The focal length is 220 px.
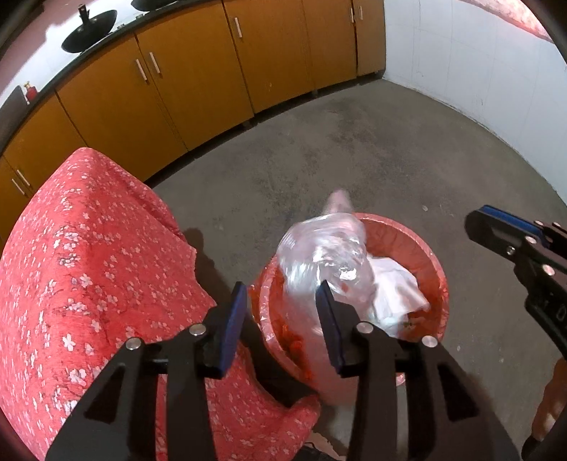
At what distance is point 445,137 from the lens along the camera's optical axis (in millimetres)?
845

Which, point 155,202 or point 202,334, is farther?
point 155,202

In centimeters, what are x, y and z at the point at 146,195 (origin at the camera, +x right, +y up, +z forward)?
(-31.6, 8.1, 43.7)

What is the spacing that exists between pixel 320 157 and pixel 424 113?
31.68 inches

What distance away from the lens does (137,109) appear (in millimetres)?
660

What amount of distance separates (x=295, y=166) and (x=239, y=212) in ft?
0.95

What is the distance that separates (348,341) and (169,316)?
0.21 m

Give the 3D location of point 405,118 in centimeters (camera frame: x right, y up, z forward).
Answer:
(66.7, 61.2, 96.3)

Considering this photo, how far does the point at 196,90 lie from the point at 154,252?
806mm

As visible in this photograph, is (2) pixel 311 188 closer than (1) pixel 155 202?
No

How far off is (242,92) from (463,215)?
108.1cm

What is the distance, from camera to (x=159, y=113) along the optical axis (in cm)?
74.1

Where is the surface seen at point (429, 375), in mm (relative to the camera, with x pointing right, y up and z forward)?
(46, -46, 47)

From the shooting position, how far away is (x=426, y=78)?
102.7 centimetres

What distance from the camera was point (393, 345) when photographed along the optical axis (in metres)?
0.06

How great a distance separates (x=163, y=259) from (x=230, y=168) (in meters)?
0.66

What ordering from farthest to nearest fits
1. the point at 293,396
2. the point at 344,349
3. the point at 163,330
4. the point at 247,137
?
1. the point at 247,137
2. the point at 293,396
3. the point at 163,330
4. the point at 344,349

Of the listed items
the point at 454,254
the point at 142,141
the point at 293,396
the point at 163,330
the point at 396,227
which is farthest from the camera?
the point at 142,141

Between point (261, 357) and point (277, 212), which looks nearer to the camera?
point (261, 357)

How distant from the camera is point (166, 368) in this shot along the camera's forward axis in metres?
0.06

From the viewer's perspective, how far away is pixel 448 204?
638 mm

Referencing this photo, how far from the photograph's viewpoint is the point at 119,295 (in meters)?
0.14

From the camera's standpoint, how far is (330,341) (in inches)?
3.17
